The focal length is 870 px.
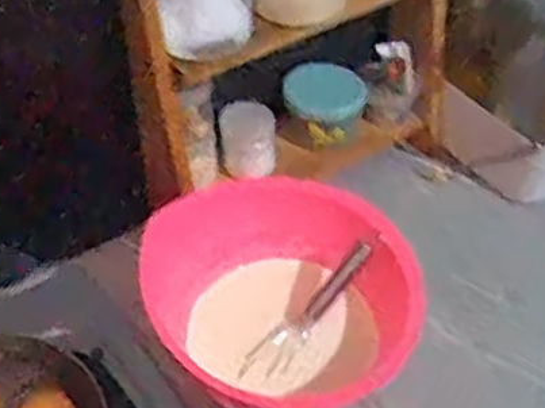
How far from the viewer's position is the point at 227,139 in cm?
86.6

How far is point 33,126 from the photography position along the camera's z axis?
0.775 meters

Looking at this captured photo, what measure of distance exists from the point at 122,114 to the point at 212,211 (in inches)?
4.97

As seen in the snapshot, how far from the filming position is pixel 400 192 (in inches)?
38.39

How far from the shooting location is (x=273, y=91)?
889mm

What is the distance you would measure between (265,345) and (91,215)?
8.01 inches

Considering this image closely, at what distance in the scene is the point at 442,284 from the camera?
0.913 m

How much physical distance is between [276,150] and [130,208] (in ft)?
0.571

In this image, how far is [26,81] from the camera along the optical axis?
75.4 centimetres

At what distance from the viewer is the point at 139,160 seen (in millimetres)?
809

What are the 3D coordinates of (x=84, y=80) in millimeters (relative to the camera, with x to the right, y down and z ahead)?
(-168, -111, 765)

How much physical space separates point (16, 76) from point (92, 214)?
149mm

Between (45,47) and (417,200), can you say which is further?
(417,200)

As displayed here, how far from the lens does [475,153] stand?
0.947m

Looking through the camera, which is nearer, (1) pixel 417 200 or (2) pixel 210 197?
(2) pixel 210 197

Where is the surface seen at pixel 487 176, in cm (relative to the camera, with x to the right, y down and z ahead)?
(23.5, -3.1, 95.6)

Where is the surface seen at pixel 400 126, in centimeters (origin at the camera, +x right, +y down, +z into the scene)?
(14.1, -8.5, 95.0)

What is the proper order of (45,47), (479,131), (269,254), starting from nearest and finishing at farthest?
(45,47), (269,254), (479,131)

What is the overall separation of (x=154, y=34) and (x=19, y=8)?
0.385ft

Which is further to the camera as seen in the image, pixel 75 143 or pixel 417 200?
pixel 417 200

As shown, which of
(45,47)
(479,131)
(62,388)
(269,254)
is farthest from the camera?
(479,131)

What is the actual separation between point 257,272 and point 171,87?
0.191m

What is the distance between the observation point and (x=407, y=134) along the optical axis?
3.130ft
